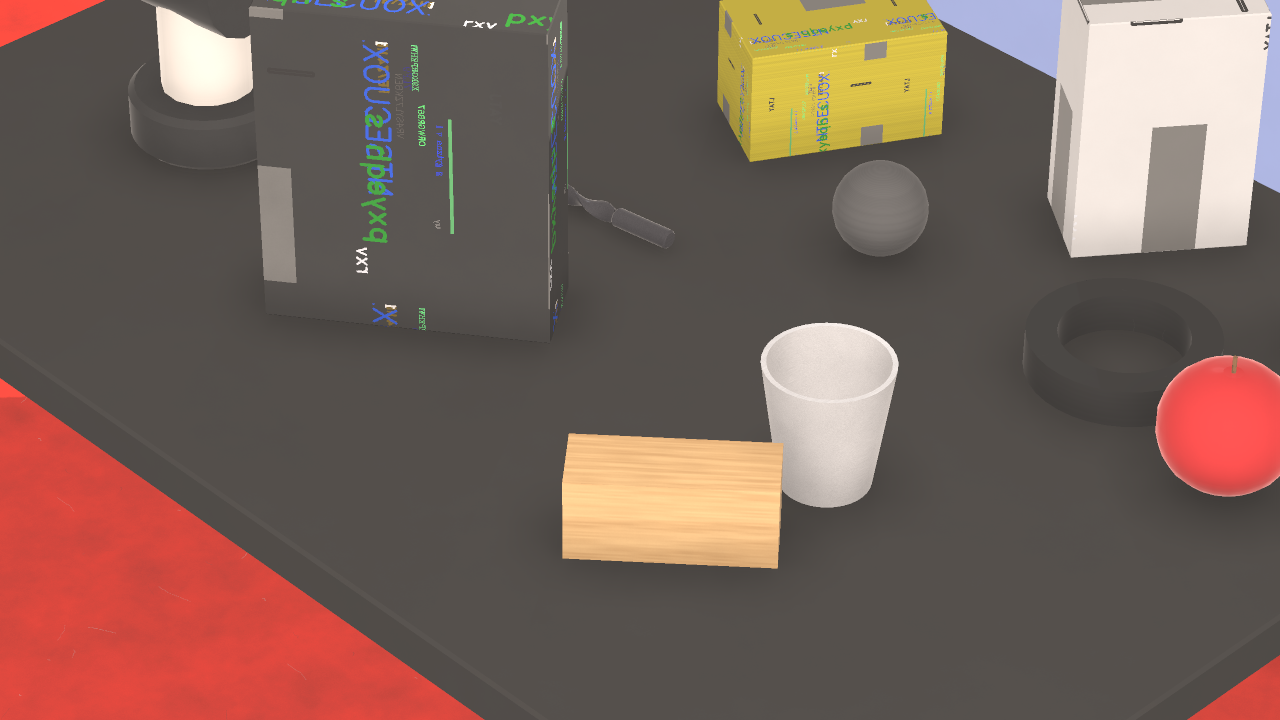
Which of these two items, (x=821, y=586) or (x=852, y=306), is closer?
(x=821, y=586)

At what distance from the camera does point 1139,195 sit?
243.3cm

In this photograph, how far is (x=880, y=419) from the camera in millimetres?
2230

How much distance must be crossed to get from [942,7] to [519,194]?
94.1 cm

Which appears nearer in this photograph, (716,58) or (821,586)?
(821,586)

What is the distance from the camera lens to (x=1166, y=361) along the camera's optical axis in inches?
93.27

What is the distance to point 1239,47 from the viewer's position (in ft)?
7.815

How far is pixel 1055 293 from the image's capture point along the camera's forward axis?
7.813 ft

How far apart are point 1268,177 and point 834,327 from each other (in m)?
0.837

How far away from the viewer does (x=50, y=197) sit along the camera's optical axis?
8.199 feet

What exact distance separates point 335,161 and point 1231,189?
530 millimetres

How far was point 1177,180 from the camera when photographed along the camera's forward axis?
2.431m

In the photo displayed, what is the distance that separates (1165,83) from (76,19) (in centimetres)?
72.3

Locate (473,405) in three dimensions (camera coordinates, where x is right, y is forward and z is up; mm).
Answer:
(-93, 2330, -26)

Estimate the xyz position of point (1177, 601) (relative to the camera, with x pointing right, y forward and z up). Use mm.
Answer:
(284, 2192, -128)

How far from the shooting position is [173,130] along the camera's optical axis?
2.508 metres

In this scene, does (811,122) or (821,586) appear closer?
(821,586)
